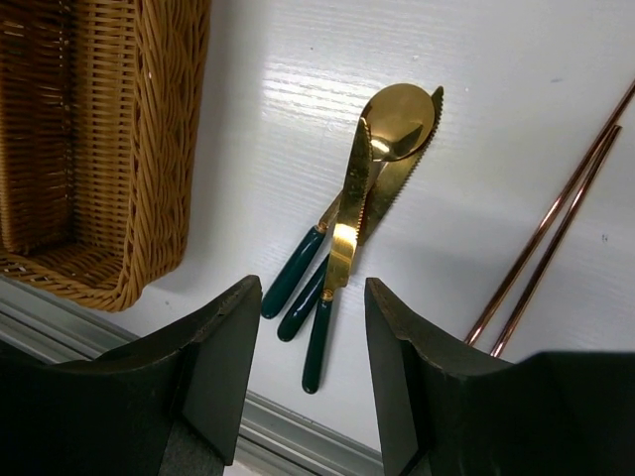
Between the serrated knife @ [417, 149] and pixel [263, 285], the object deeper in the scene is pixel [263, 285].
The image puts the spoon @ [397, 119] at a depth of 22.3 centimetres.
Of pixel [57, 229] and pixel [495, 106], the one with the larger depth is pixel [57, 229].
Relative to the camera, pixel [322, 426] sits at a depth of 29.8 centimetres.
The 3D distance between the spoon @ [397, 119] and the serrated knife @ [417, 149] comes to 2.1 centimetres.
The distance between the lens and pixel [501, 77] is 20.5 centimetres.
